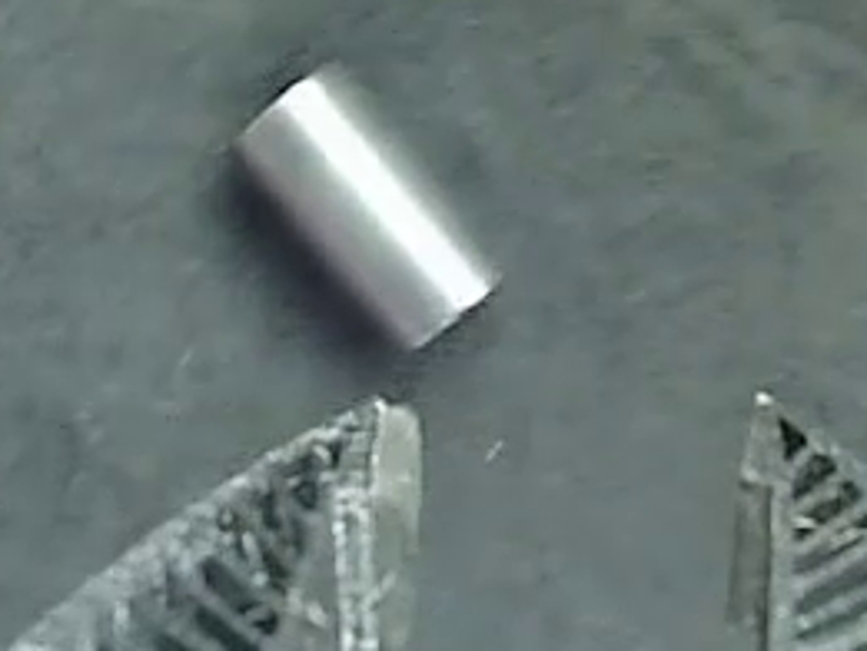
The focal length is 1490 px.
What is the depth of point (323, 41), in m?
0.199
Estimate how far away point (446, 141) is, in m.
0.200
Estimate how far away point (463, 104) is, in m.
0.200
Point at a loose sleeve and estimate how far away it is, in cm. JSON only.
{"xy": [367, 210], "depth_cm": 19.1}
